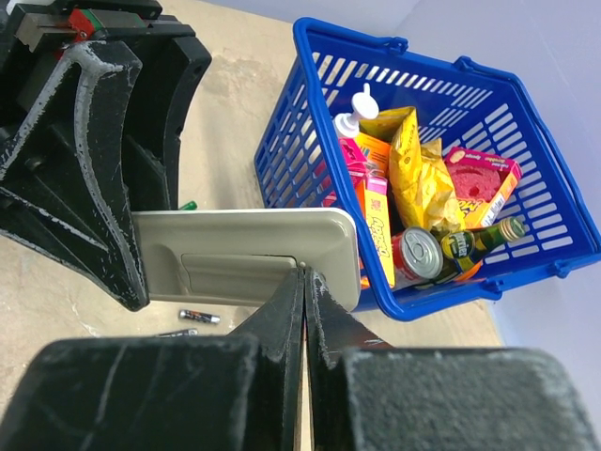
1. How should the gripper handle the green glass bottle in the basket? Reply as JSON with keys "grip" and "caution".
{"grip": "close gently around the neck or body and lift slowly", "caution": "glass can slip or break, so avoid squeezing hard or knocking it on the basket"}
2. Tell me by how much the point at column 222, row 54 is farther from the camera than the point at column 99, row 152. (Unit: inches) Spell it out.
Seventeen inches.
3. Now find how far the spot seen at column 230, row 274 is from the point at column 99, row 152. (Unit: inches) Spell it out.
Three inches.
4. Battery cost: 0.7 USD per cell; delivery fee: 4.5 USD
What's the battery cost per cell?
0.7 USD per cell
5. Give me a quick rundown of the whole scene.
A blue plastic basket holding groceries, including yellow bags, boxes and bottles, sits on a light tan surface. Black gripper parts fill the left and bottom of the view, with a pale rectangular tray-like item between them. A few small battery-like cylinders lie loose on the surface.
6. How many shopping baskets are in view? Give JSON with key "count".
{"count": 1}
